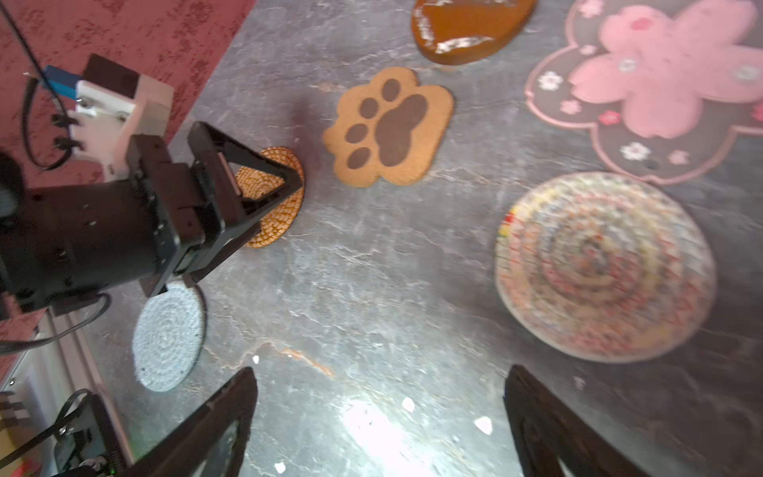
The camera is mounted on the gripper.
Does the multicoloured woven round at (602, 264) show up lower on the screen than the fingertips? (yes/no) No
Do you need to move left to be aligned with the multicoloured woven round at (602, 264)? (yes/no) No
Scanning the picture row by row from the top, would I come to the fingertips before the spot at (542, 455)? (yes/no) Yes
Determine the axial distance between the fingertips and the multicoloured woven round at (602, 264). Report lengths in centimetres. Approximately 7.0 cm
